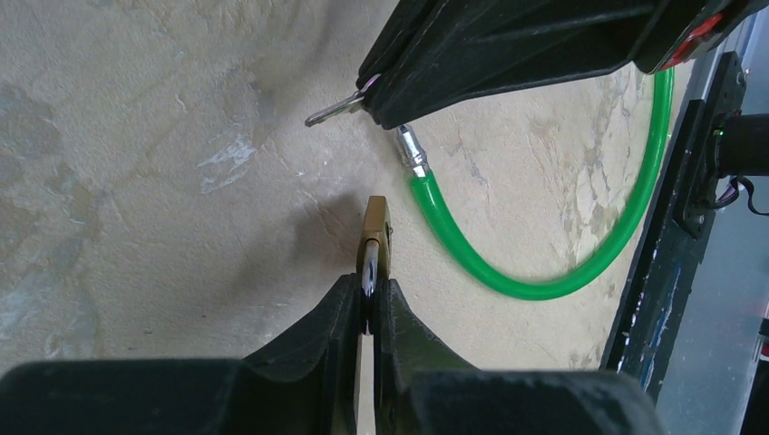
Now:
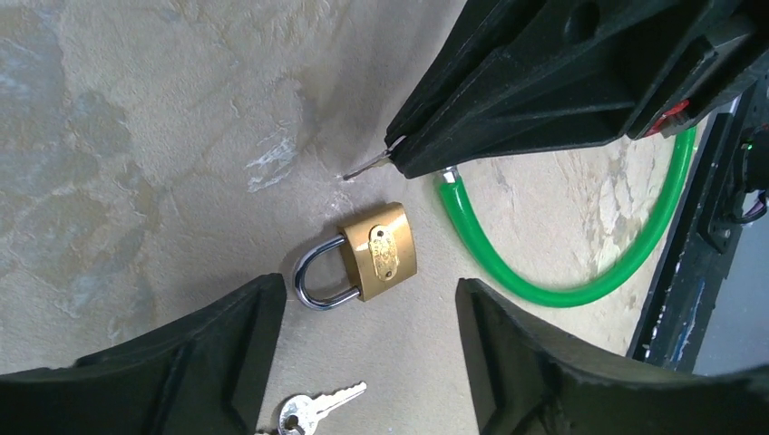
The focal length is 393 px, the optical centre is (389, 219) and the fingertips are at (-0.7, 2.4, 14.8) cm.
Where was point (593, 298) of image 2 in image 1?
[572, 289]
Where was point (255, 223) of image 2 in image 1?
[210, 226]
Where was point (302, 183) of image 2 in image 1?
[261, 182]
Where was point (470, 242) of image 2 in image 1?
[444, 237]
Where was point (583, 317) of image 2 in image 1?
[563, 309]
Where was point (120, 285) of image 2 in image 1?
[56, 301]
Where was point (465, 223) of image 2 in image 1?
[438, 218]
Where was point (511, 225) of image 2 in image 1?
[487, 218]
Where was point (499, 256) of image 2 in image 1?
[475, 251]
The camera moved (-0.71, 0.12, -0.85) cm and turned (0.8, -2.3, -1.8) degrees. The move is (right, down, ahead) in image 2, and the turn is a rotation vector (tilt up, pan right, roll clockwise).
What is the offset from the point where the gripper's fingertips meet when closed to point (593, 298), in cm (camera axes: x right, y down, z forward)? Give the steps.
Same point in image 1: (572, 289)
Lens distortion: small
With the camera's turn undone = (572, 289) rotated by (-0.8, 2.3, 1.8) degrees = (590, 302)
Parallax in y = 302 - 298 = 4 px, too small to triangulate
Depth ~ 28.5 cm
Right of the camera = (x - centre x) * depth / focal length = (593 - 389) * 28.5 / 393 = 14.8 cm
Down from the camera = (y - centre y) * depth / focal length = (298 - 219) * 28.5 / 393 = 5.7 cm
From the fingertips = (right, down, depth) - fingertips = (14.8, 5.7, 28.5) - (-0.7, 2.4, 14.8) = (15.5, 3.3, 13.7) cm
Between the fingers? no
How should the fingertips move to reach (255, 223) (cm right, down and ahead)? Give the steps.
Same point in image 1: (210, 226)
Lens distortion: small
With the camera's turn undone = (210, 226) rotated by (-0.8, 2.3, 1.8) degrees = (228, 226)
Parallax in x = 228 - 255 = -27 px
Pixels from centre = 228 - 389 = -161 px
Depth = (focal length * move right - pixels from centre * move ahead) / parallax = (393 * (-0.71) - (-161) * (-0.85)) / (-27) = (-279.03 - 136.85) / (-27) = -415.88 / (-27) = 15.4 cm
Right of the camera = (x - centre x) * depth / focal length = (255 - 389) * 15.4 / 393 = -5.3 cm
Down from the camera = (y - centre y) * depth / focal length = (223 - 219) * 15.4 / 393 = 0.2 cm
From the fingertips = (right, down, depth) - fingertips = (-5.3, 0.2, 15.4) - (-0.7, 2.4, 14.8) = (-4.6, -2.2, 0.6) cm
Between the fingers? no
